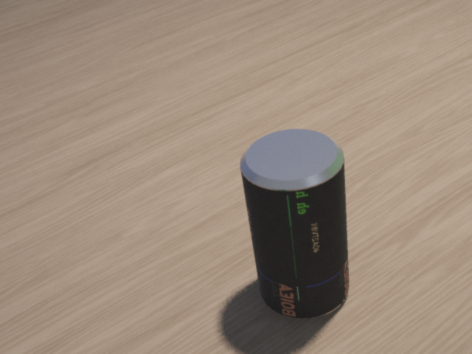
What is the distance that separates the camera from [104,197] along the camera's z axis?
593 mm

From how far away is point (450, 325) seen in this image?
1.369 ft

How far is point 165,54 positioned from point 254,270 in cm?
44.8

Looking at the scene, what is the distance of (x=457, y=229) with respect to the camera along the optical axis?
492mm

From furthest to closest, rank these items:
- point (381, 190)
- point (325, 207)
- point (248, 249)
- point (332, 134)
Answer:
point (332, 134) → point (381, 190) → point (248, 249) → point (325, 207)

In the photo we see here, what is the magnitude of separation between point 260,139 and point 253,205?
47 mm

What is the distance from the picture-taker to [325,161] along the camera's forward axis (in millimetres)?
379

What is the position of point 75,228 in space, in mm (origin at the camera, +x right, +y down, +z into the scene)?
(-144, 47, 559)

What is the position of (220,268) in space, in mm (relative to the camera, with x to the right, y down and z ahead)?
(-12, 73, 492)

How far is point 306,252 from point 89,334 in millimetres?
176

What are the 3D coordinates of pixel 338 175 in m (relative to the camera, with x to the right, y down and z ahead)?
(0.063, -0.001, 0.380)

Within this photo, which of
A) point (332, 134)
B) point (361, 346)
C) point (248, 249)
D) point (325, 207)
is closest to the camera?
point (325, 207)

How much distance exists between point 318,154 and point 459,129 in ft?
0.910

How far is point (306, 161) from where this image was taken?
382 millimetres

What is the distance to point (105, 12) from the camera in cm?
101.8

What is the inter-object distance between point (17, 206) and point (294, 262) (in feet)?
1.047

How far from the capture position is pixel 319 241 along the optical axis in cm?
39.4

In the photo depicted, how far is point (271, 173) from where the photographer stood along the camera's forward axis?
14.84 inches

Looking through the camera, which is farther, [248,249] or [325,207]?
[248,249]

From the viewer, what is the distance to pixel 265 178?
14.74 inches

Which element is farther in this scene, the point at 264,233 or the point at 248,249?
the point at 248,249

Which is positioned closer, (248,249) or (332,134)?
(248,249)

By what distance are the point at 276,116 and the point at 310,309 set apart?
290 mm
